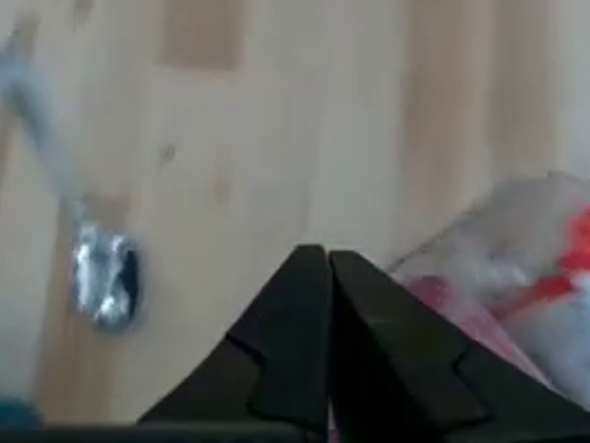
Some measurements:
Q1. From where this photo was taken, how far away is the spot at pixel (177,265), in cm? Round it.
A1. 38 cm

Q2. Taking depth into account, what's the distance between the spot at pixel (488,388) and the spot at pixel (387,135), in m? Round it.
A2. 0.33 m

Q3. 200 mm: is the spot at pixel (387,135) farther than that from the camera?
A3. Yes

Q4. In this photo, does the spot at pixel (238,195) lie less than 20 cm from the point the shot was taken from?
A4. No

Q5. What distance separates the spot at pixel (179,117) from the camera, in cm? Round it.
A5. 39 cm

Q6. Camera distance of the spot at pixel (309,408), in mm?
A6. 63 mm

